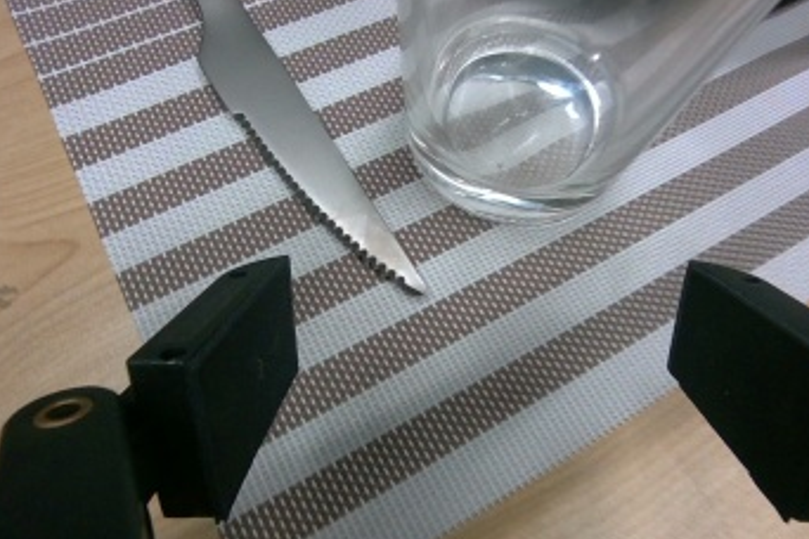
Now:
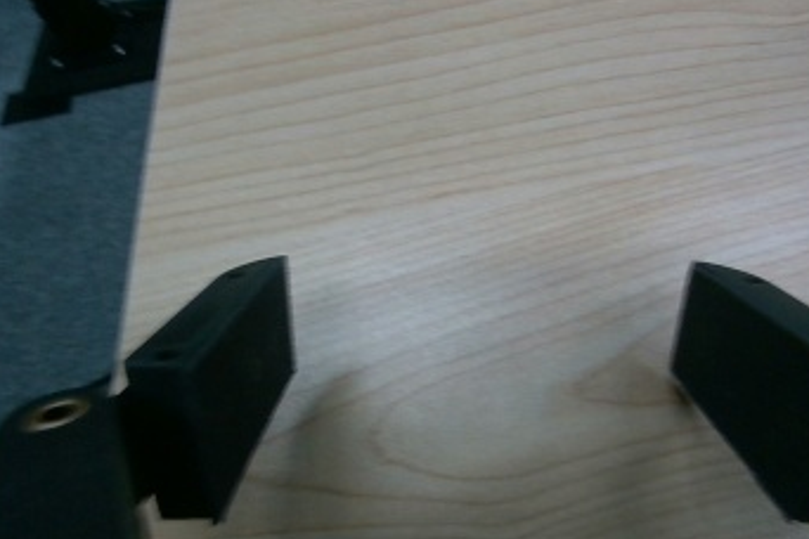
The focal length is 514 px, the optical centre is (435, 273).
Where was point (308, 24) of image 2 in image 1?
out of view
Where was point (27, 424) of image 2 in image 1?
on the gripper
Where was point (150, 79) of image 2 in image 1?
out of view
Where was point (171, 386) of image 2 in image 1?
on the gripper
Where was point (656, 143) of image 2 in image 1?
out of view
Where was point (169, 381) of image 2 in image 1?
on the gripper
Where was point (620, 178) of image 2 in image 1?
out of view
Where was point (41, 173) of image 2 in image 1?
out of view
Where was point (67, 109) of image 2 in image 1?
out of view
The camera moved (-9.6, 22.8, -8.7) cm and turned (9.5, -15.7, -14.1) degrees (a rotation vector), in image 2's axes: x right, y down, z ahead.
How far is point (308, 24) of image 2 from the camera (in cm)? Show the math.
Match in image 1: out of view, so can't triangulate
Estimated depth ≈ 17.2 cm
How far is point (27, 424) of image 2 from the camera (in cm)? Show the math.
Match in image 1: it moves with the camera, so can't triangulate
Estimated depth ≈ 6.2 cm
